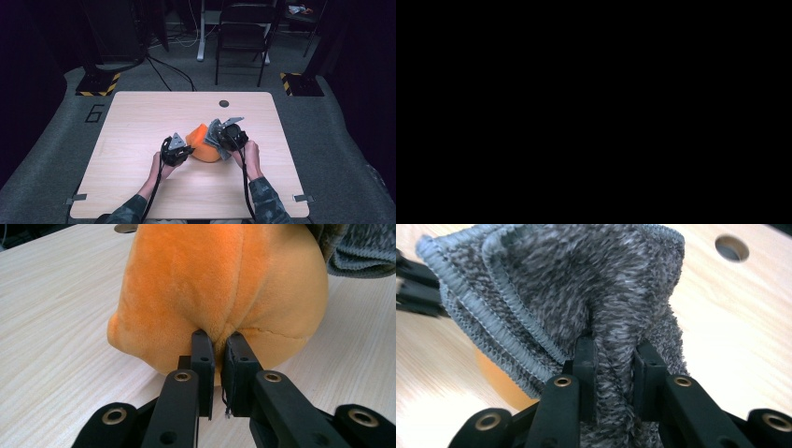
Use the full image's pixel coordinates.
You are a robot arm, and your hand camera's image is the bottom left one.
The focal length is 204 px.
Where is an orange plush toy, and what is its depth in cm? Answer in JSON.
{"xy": [219, 289], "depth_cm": 10.0}
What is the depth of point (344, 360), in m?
0.178
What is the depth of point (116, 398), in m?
0.159
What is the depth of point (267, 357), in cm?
12.3
